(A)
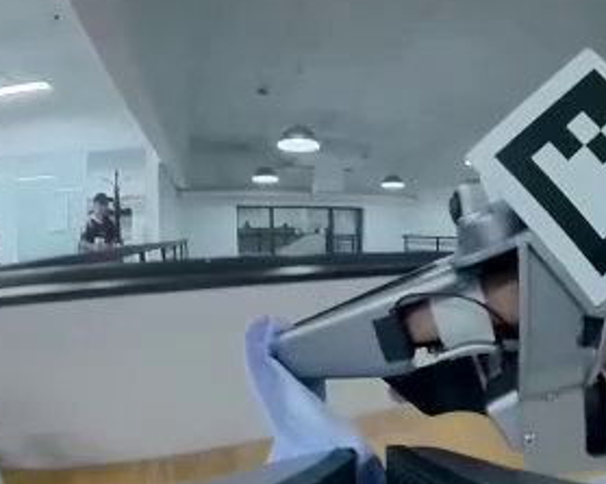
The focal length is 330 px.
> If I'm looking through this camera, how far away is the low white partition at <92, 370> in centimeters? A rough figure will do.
38
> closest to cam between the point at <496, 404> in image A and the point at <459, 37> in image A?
point at <496, 404> in image A
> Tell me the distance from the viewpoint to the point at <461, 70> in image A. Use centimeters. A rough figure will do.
420
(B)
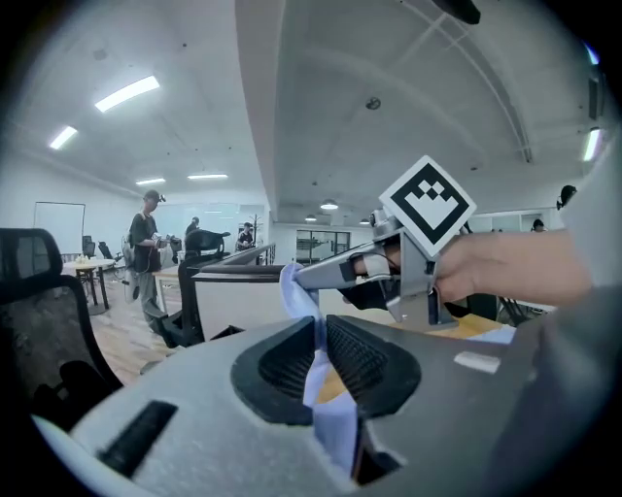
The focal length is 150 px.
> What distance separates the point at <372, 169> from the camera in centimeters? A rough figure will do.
423
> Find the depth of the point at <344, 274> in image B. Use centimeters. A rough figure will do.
13
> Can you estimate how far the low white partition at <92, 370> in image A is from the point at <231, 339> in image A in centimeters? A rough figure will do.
19
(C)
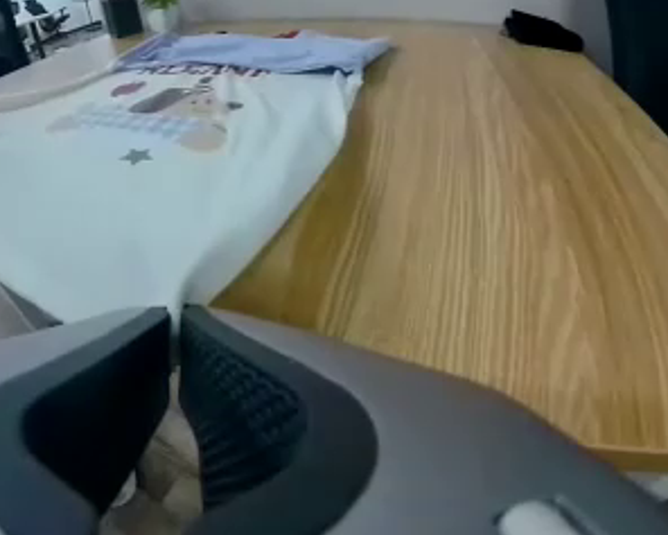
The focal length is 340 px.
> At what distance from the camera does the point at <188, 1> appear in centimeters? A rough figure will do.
69
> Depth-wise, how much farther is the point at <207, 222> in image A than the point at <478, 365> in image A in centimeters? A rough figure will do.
627
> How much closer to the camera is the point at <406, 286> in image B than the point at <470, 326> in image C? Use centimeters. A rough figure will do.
8
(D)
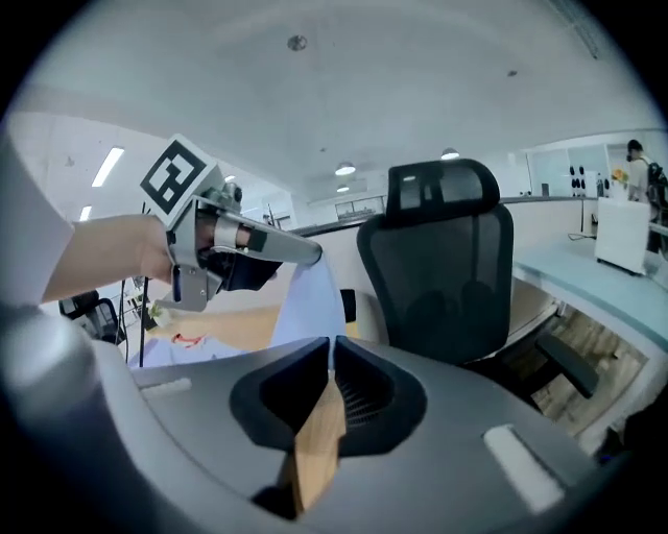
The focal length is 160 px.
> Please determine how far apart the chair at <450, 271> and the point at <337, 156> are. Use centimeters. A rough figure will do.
572
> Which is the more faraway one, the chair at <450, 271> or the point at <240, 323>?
point at <240, 323>
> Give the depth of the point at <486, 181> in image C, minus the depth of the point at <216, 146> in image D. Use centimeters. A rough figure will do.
-102
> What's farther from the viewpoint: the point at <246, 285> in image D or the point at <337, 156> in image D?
point at <337, 156> in image D
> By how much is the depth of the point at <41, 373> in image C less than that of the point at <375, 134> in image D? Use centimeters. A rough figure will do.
382
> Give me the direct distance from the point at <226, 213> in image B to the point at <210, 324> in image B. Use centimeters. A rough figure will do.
490
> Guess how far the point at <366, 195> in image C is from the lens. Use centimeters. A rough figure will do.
24
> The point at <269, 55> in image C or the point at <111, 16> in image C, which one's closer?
point at <269, 55> in image C
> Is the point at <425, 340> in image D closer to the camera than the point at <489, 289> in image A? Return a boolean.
False
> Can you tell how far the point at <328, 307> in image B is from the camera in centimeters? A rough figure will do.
50
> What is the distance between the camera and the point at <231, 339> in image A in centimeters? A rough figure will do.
43
